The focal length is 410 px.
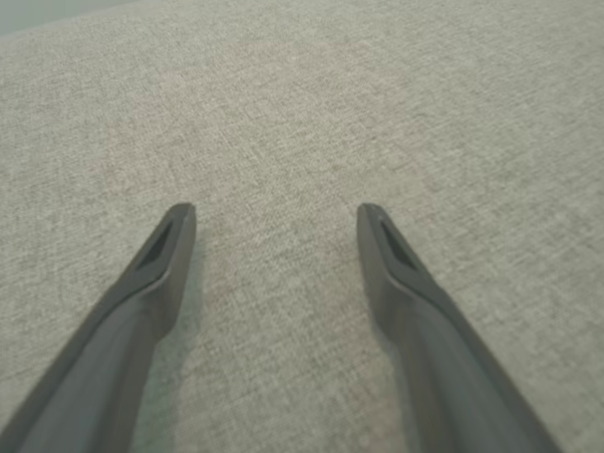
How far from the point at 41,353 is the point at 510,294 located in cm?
10.9

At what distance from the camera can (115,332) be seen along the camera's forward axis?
0.07 metres

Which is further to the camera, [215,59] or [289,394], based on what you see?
[215,59]

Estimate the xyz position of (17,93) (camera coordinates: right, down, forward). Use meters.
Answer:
(-0.126, -0.059, 0.163)

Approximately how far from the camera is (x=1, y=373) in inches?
3.38

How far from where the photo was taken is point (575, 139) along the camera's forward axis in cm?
13.4

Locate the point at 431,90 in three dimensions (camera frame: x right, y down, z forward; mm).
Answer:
(48, -51, 151)

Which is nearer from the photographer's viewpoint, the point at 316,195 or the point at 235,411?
the point at 235,411

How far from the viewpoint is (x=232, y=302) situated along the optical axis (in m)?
0.10

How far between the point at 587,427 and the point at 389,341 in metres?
0.04

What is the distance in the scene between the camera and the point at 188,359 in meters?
0.09

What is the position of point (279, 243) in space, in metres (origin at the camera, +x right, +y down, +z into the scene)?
(-0.006, 0.004, 0.108)

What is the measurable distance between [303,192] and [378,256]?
0.04 meters

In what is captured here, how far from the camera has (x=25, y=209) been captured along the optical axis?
11.6cm

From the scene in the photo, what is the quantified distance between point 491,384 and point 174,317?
0.06m

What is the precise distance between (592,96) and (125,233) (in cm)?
16.6

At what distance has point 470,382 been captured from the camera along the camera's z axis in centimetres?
6.6

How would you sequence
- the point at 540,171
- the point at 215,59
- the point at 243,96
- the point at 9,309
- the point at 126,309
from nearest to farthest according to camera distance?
the point at 126,309, the point at 9,309, the point at 540,171, the point at 243,96, the point at 215,59

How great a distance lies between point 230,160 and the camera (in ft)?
0.42

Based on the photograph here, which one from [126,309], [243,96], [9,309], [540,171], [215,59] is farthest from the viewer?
[215,59]

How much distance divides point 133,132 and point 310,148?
0.07 m

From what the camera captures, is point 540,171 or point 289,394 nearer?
point 289,394

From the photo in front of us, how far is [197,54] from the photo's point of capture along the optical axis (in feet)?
0.58
